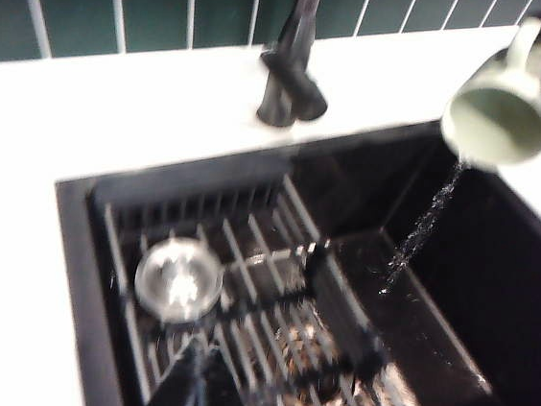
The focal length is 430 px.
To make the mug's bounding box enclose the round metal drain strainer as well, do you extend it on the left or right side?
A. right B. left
B. left
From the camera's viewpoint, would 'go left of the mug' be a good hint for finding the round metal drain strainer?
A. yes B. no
A. yes
